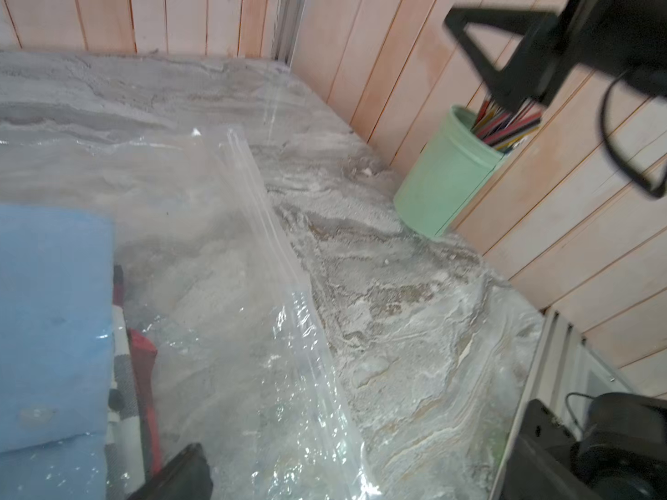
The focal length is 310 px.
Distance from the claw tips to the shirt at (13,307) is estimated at 0.202 m.
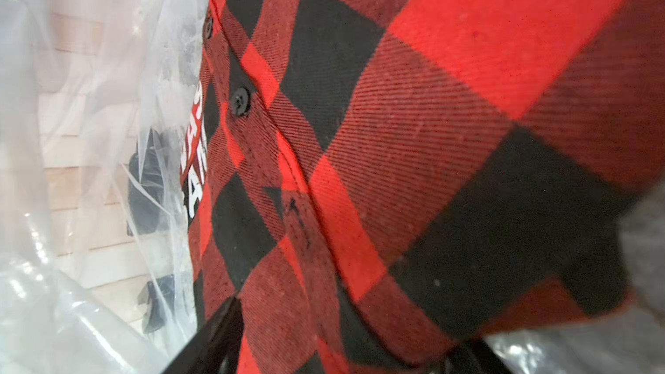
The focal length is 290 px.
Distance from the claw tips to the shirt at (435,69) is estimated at 0.076 m.
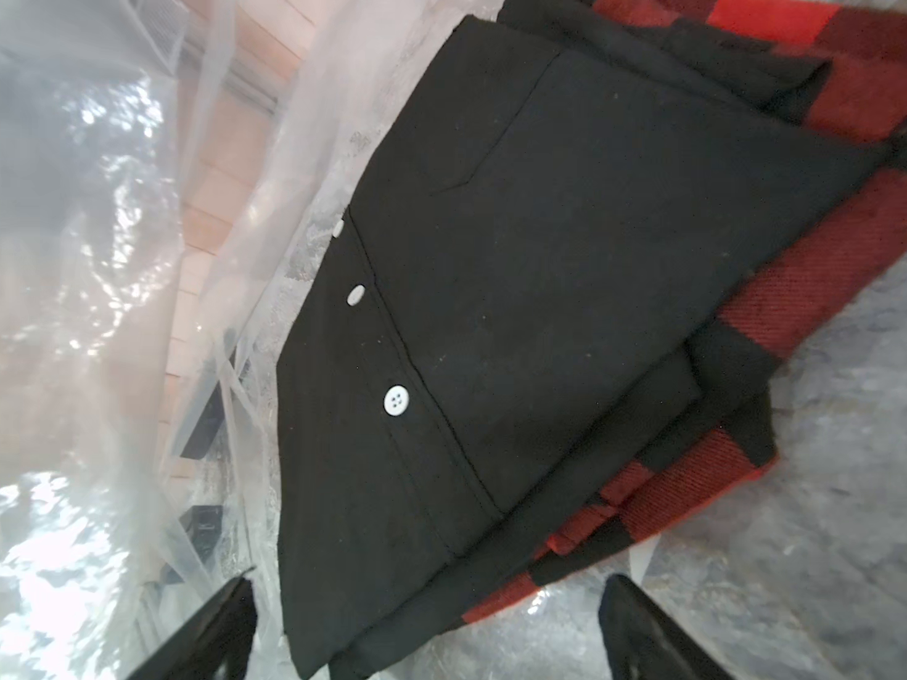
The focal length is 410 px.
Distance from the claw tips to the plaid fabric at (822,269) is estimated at 0.121 m.
